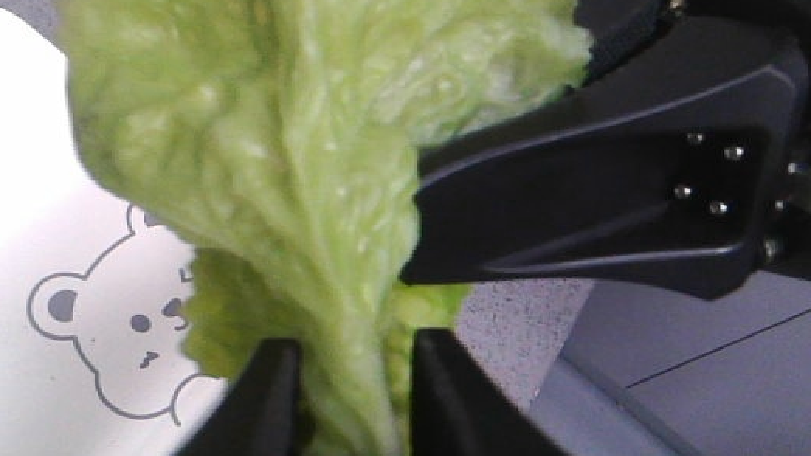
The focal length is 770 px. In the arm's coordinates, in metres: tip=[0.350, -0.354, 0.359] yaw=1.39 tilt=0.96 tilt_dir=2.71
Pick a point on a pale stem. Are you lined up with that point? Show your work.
Pale stem: pixel (354, 365)
Where the gripper would land, going straight down: (350, 384)
Gap right in the picture ~ -0.004 m
Gap up in the picture ~ -0.001 m
Picture right, in the arm's axes = (cos(yaw), sin(yaw)) = (cos(1.39), sin(1.39)) = (0.180, 0.984)
Picture up, in the arm's axes = (-sin(yaw), cos(yaw)) = (-0.984, 0.180)
Move = gap right * picture right + gap up * picture up = -0.004 * (0.180, 0.984) + (-0.001) * (-0.984, 0.180) = (0.000, -0.004) m
Target = tip + move = (0.350, -0.354) + (0.000, -0.004) = (0.350, -0.358) m
Distance to move = sqrt(0.000**2 + (-0.004)**2) = 0.004 m
Lined up (within 0.02 m)? 0.004 < 0.02, so yes
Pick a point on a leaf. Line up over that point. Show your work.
Leaf: pixel (321, 87)
Where the gripper would land, going straight down: (350, 384)
Gap right in the picture ~ -0.014 m
Gap up in the picture ~ 0.038 m
Picture right, in the arm's axes = (cos(yaw), sin(yaw)) = (cos(1.39), sin(1.39)) = (0.180, 0.984)
Picture up, in the arm's axes = (-sin(yaw), cos(yaw)) = (-0.984, 0.180)
Move = gap right * picture right + gap up * picture up = -0.014 * (0.180, 0.984) + 0.038 * (-0.984, 0.180) = (-0.040, -0.007) m
Target = tip + move = (0.350, -0.354) + (-0.040, -0.007) = (0.310, -0.361) m
Distance to move = sqrt((-0.040)**2 + (-0.007)**2) = 0.041 m
Lined up before moving (within 0.02 m)? 0.041 >= 0.02, so no
